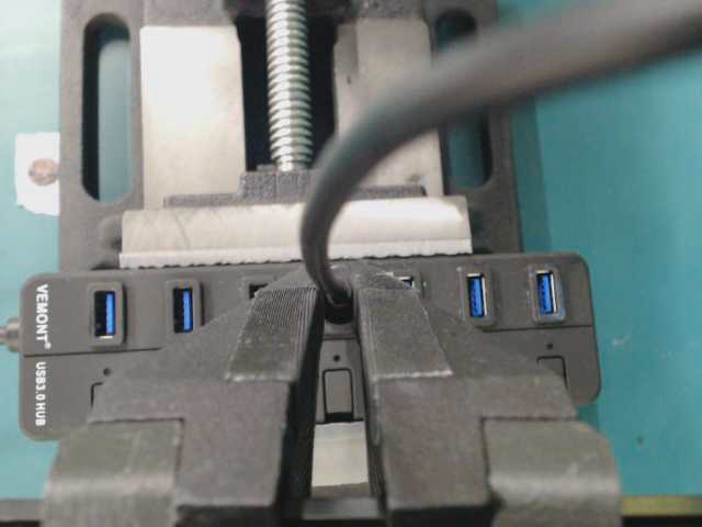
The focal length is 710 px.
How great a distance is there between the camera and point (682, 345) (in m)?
0.27

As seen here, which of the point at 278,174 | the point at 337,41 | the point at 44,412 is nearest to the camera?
the point at 44,412

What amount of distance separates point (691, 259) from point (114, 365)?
211mm

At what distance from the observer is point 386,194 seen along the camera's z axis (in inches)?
8.37

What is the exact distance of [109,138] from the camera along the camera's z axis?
0.26 meters

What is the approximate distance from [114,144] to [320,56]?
0.08 meters

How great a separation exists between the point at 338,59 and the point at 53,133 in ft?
0.35

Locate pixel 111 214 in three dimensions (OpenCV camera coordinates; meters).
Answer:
(-0.081, -0.020, 0.245)

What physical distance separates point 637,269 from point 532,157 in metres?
0.06

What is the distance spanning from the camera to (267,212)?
204mm

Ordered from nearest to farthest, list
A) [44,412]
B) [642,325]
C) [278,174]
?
[44,412]
[278,174]
[642,325]

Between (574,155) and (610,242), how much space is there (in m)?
0.04

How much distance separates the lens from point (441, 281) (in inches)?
8.07

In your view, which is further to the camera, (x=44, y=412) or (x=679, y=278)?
(x=679, y=278)

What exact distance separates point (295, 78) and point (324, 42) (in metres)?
0.04

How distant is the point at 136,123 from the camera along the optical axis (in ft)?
0.80

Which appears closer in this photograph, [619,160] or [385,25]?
[385,25]

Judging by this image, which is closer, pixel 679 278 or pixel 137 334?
pixel 137 334

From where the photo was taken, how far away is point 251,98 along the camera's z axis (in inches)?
9.94

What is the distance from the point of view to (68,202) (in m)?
0.24

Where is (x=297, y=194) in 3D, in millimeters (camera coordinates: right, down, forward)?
(-14, -23, 212)

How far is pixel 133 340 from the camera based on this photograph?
0.637 ft

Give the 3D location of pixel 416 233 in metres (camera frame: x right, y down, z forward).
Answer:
(0.020, -0.011, 0.207)
